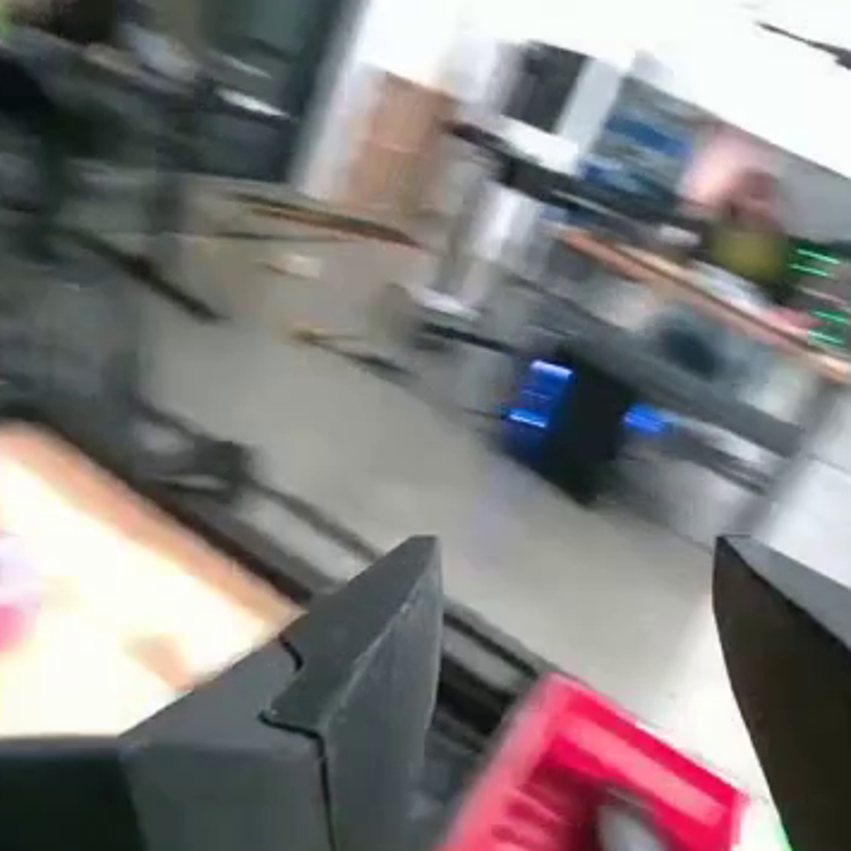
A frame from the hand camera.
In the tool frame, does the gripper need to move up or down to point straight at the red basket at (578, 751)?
down

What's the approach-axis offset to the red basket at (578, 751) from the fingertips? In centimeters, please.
21.5 centimeters

